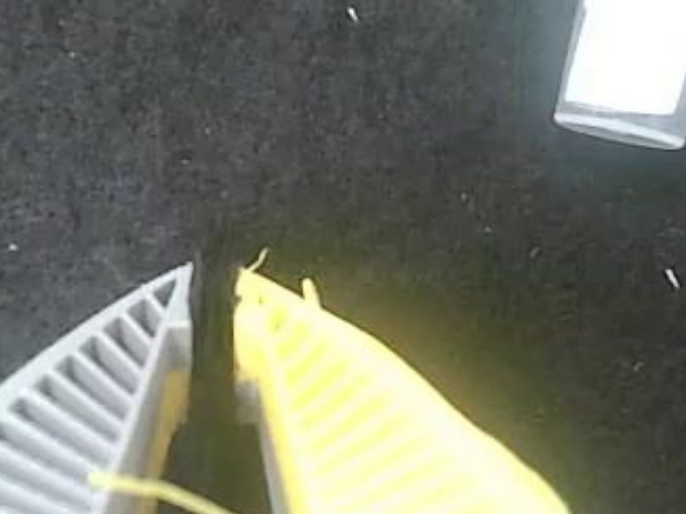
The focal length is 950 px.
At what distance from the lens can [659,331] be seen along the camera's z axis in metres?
0.151

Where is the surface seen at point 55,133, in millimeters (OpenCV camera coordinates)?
(-47, -20, 155)

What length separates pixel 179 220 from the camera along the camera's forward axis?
153 millimetres

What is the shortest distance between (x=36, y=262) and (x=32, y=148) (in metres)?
0.019

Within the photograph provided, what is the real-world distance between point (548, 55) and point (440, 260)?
0.038m

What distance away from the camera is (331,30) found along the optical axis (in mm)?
155

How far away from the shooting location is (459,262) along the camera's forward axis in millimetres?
152

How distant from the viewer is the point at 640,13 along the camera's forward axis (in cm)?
14.3

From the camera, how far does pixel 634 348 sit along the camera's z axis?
0.151 m

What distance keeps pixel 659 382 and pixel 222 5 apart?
0.093 meters

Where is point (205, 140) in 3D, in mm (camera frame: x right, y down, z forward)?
(-23, -19, 154)

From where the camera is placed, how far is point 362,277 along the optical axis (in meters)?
0.152

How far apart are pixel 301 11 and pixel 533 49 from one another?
0.039 meters

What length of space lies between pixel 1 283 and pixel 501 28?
91 millimetres

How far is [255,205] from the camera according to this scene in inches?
6.03

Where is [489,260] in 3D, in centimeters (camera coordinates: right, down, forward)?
(2.3, 0.0, 15.2)

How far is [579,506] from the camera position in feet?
0.490
